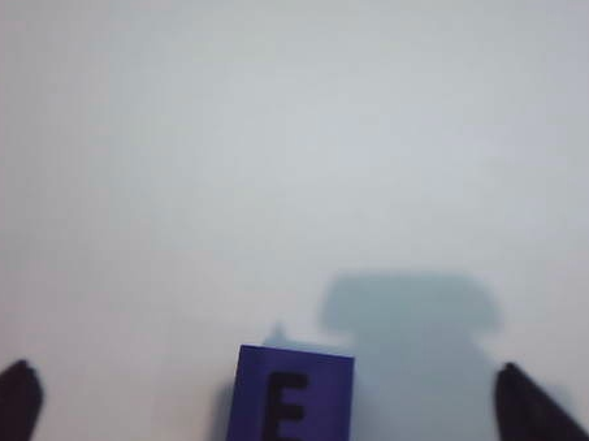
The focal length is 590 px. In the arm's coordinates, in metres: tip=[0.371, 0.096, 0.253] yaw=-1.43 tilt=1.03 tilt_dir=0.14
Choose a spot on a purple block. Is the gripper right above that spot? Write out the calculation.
Purple block: pixel (290, 411)
Spot straight below the gripper: (303, 432)
Offset right in the image: about -0.006 m
Offset up in the image: about 0.008 m
Image right, in the arm's axes = (cos(yaw), sin(yaw)) = (cos(-1.43), sin(-1.43)) = (0.140, -0.990)
Image up, in the arm's axes = (-sin(yaw), cos(yaw)) = (0.990, 0.140)
Move = offset right * image right + offset up * image up = -0.006 * (0.140, -0.990) + 0.008 * (0.990, 0.140) = (0.007, 0.007) m
New position = tip + move = (0.371, 0.096) + (0.007, 0.007) = (0.378, 0.103) m
Length of the move = sqrt(0.007^2 + 0.007^2) = 0.010 m
Lined up (within 0.02 m)? 0.010 < 0.02, so yes
